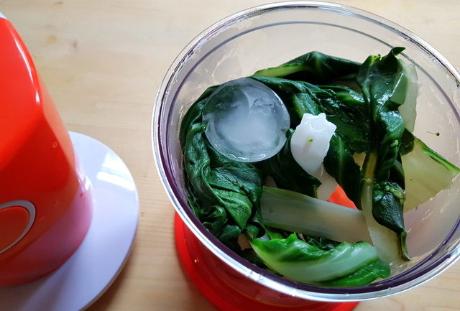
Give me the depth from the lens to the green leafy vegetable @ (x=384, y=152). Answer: 0.340 metres.
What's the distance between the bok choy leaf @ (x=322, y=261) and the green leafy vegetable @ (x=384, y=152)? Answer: 0.069 metres.
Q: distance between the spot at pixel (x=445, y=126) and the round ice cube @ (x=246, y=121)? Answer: 0.114 metres.
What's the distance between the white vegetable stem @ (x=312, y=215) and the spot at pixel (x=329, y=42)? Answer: 0.114 metres.
